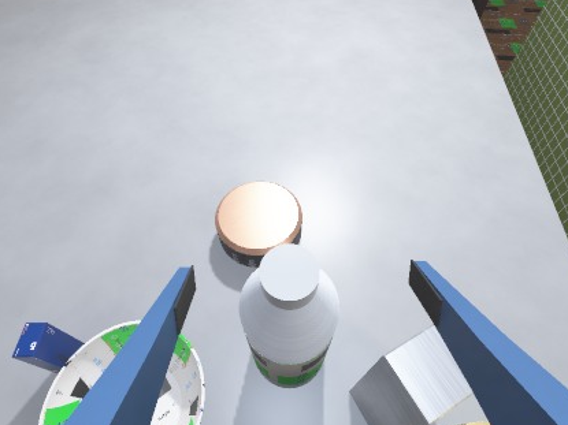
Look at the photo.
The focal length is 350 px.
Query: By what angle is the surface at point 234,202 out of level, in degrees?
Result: 1°
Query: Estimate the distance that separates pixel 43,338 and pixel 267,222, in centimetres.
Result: 19 centimeters
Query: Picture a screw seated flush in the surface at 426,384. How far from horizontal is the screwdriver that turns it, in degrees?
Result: 90°
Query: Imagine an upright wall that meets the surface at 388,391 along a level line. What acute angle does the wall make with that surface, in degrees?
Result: 0°
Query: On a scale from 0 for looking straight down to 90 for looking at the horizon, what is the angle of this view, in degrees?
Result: 33°
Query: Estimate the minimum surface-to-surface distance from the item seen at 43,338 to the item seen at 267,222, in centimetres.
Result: 14 centimeters
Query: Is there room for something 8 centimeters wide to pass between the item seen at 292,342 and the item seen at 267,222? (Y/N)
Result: N
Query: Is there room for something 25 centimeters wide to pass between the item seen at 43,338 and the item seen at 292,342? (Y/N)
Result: N
